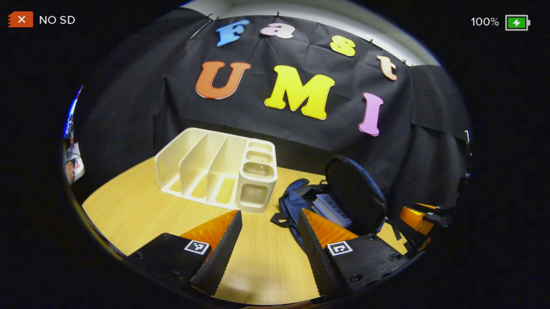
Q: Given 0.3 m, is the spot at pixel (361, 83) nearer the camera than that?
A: No
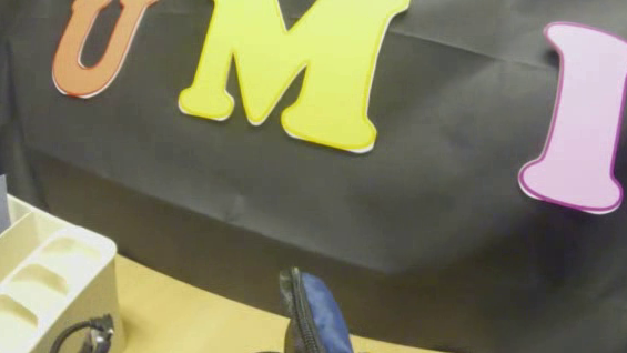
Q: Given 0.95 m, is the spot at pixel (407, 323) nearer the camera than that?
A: Yes
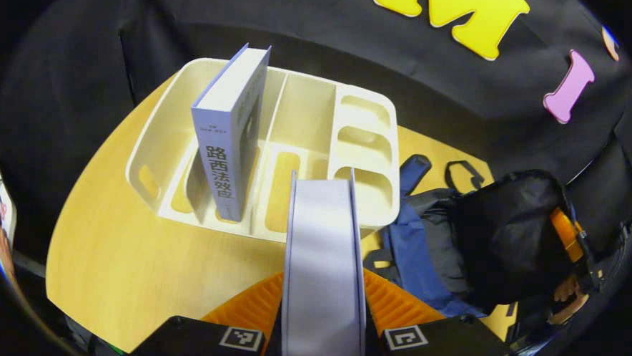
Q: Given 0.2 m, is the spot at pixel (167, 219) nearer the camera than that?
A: No
